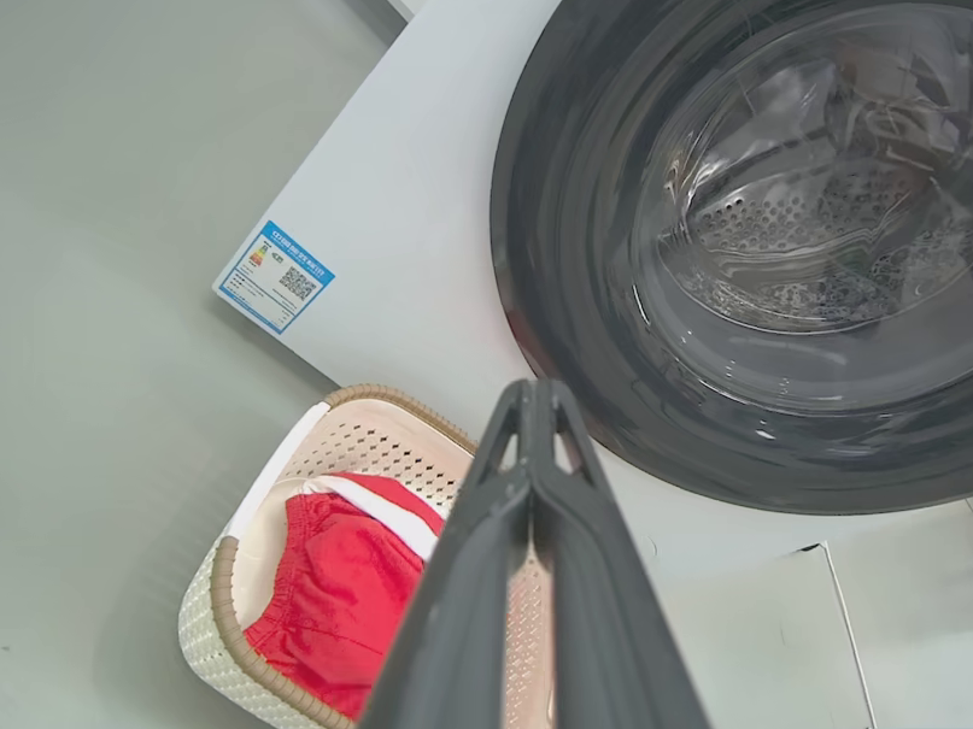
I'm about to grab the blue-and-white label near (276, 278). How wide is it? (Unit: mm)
around 69 mm
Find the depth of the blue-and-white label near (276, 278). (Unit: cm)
around 52 cm
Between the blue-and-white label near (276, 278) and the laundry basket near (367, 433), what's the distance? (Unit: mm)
around 165 mm
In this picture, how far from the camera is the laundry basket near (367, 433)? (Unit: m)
around 0.48 m
